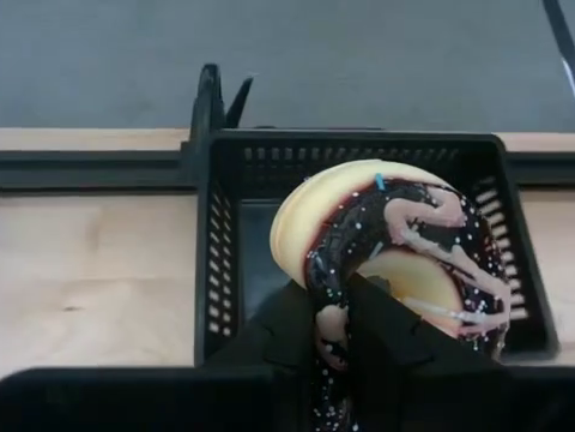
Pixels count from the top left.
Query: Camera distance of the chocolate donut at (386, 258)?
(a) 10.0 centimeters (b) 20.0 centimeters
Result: a
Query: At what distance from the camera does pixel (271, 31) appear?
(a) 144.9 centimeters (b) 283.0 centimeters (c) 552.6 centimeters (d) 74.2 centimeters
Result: a
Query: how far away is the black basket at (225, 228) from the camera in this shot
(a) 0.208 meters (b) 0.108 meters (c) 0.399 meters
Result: a
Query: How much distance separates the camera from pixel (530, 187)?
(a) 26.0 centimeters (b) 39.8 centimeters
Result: a
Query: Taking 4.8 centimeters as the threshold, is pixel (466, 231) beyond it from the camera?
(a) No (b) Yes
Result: b
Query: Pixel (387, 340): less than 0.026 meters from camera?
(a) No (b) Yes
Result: a
